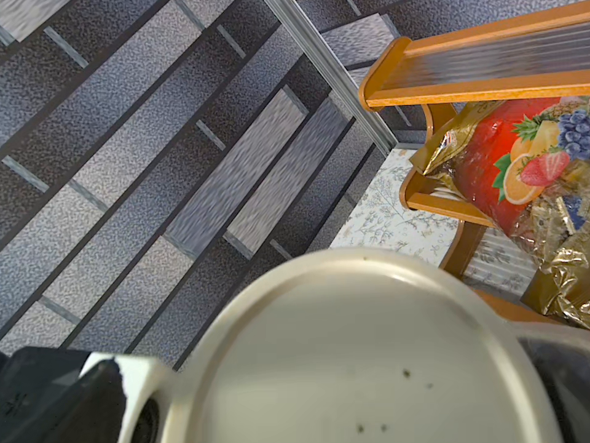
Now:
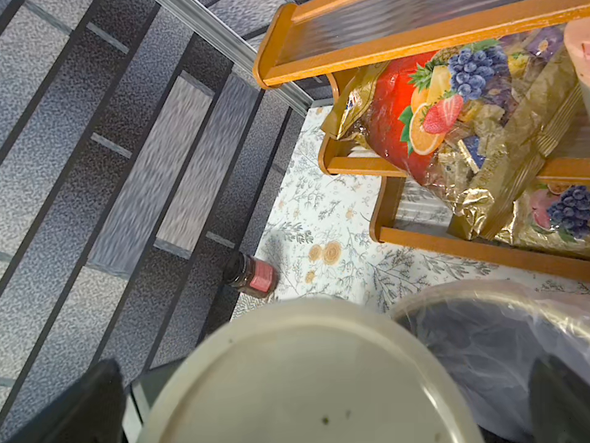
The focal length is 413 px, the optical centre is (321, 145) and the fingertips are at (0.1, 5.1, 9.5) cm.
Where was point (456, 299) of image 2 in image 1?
[539, 339]
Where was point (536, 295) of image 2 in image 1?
out of view
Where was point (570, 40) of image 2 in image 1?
out of view
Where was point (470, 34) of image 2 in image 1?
out of view
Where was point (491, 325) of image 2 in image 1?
[575, 377]
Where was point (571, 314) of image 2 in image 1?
out of view
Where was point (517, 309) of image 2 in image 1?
out of view
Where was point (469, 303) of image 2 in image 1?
[554, 346]
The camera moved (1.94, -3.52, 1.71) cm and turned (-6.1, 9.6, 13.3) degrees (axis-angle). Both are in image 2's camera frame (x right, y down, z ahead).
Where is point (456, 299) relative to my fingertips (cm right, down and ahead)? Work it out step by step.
In image 1: (539, 339)
Lens distortion: small
Corrected for the turn = (539, 339) rotated by (6.1, -9.6, -13.3) degrees = (481, 235)
Parallax in y = 235 − 299 = -64 px
Pixels from centre = 235 − 145 = 90 px
Depth = (focal length × move down − pixels from centre × move ahead) / parallax = (413 × (-3.52) − 90 × 1.71) / (-64) = (-1453.76 − 153.9) / (-64) = -1607.66 / (-64) = 25.1 cm
Right of the camera ≈ 8.2 cm
Down from the camera ≈ 8.7 cm
Offset = (right, down, depth) − fingertips = (8.2, 8.7, 25.1) − (0.1, 5.1, 9.5) = (8.1, 3.6, 15.6) cm
Is that point where the fingertips would close? no
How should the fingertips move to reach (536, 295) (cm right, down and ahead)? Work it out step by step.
In image 1: out of view, so can't triangulate
Depth ≈ 21.6 cm
Right of the camera ≈ 11.2 cm
Down from the camera ≈ 7.3 cm
Offset = (right, down, depth) − fingertips = (11.2, 7.3, 21.6) − (0.1, 5.1, 9.5) = (11.1, 2.2, 12.1) cm
Is that point where the fingertips would close? no
